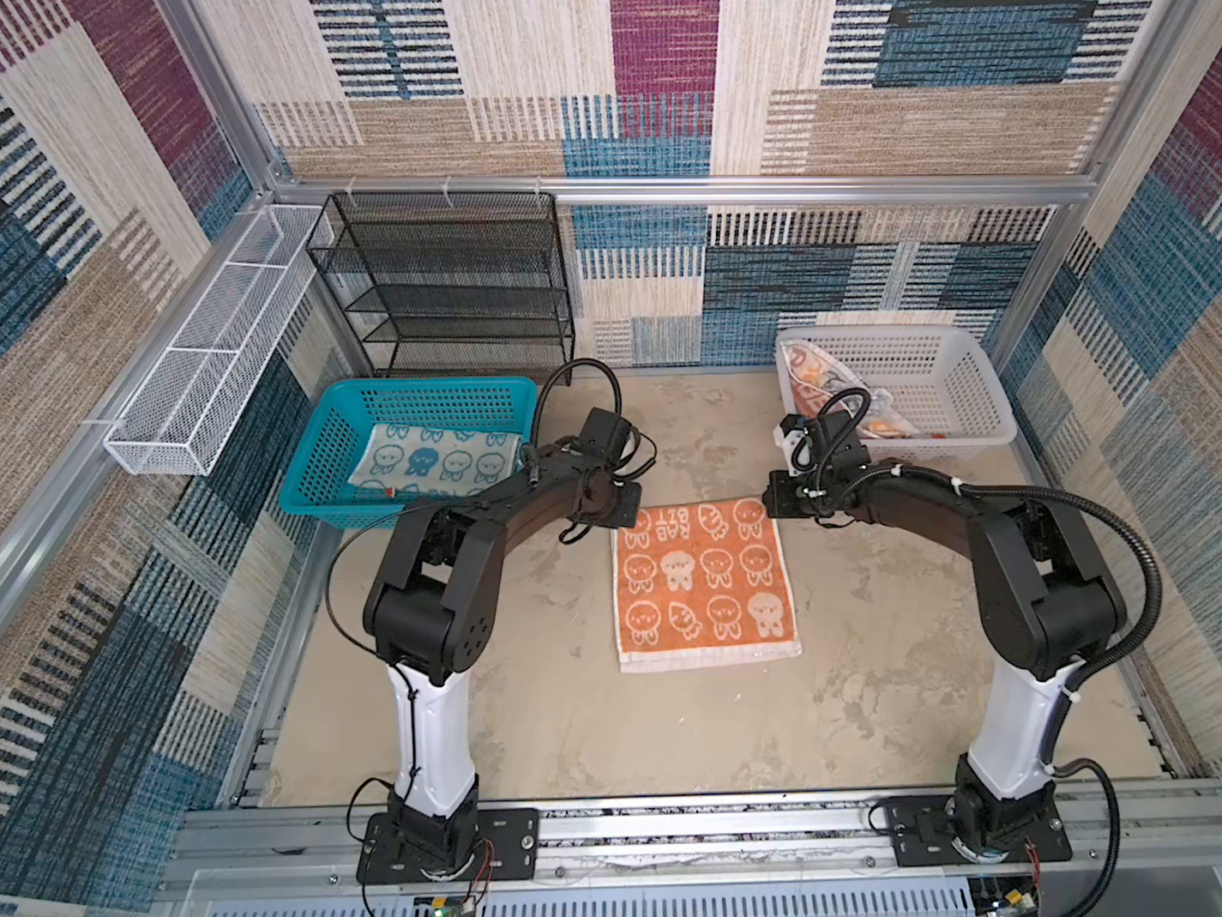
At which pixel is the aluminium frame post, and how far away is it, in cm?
(1008, 346), 120.3 cm
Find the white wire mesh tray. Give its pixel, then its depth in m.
(242, 312), 0.830 m
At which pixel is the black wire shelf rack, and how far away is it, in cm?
(430, 284), 111.5 cm
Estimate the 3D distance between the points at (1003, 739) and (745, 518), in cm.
46.0
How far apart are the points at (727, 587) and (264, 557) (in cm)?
66.7
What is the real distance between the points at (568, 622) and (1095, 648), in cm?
63.1
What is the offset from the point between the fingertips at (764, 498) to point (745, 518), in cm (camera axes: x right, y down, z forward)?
-2.9, 3.0, 0.0
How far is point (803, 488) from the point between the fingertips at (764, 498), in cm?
13.7
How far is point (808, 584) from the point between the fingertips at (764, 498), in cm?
14.2
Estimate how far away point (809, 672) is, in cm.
87.7
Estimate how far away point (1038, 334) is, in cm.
113.0
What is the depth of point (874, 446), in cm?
102.3
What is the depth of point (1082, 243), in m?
1.006
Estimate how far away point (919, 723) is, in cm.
83.4
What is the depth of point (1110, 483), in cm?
96.0
